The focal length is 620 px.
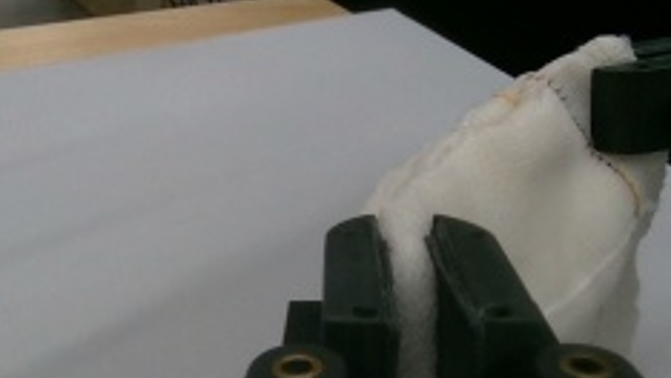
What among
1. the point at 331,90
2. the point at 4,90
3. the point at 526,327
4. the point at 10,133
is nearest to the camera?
the point at 526,327

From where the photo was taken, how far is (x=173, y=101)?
38.4cm

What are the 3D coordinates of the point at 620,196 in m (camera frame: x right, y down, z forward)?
(0.071, 0.002, 0.153)

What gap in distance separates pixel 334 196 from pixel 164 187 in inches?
3.45

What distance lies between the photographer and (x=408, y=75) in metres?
0.48

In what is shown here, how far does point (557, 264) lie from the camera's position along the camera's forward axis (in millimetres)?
121

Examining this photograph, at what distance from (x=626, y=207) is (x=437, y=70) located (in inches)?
14.37

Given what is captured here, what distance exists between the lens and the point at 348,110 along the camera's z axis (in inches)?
16.46

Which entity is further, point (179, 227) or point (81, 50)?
point (81, 50)

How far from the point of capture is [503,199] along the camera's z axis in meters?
0.12

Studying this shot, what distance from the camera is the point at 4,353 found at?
218mm

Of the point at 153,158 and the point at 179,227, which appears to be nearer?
the point at 179,227

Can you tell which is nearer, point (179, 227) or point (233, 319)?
point (233, 319)

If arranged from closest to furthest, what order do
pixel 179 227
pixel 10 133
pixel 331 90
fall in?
pixel 179 227, pixel 10 133, pixel 331 90

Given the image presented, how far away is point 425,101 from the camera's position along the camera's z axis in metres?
0.45

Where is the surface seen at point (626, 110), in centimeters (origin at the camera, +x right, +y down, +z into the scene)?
(7.5, -2.0, 16.1)

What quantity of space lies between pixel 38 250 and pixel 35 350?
55 millimetres

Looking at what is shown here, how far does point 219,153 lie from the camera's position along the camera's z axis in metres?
0.35

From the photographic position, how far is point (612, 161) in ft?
0.54

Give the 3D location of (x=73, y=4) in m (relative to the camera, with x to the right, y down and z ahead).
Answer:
(-0.782, -0.549, 1.904)

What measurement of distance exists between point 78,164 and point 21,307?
0.10 metres

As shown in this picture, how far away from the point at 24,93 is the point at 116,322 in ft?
0.60

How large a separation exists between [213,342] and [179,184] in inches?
4.12
